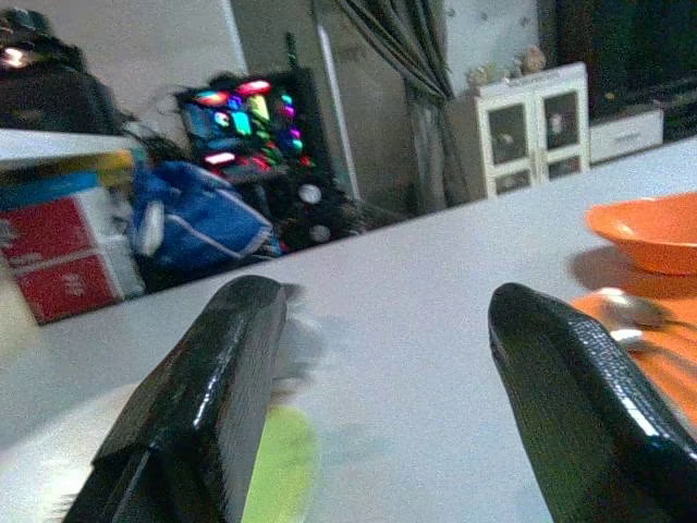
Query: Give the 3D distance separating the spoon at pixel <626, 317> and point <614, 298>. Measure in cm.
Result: 2.4
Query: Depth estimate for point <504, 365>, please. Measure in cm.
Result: 9.7
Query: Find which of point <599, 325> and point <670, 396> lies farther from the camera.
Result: point <670, 396>
